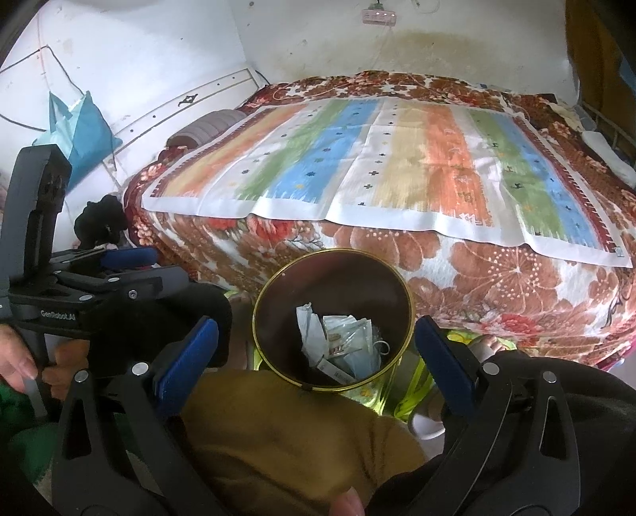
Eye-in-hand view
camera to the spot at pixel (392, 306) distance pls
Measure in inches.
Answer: roughly 16.1 in
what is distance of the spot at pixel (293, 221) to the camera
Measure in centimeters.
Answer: roughly 44.4 cm
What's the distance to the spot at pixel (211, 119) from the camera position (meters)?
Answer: roughly 1.018 m
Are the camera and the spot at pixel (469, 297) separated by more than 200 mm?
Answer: yes
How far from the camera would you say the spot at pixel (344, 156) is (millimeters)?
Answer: roughly 562 mm
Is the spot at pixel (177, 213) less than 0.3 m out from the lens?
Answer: no
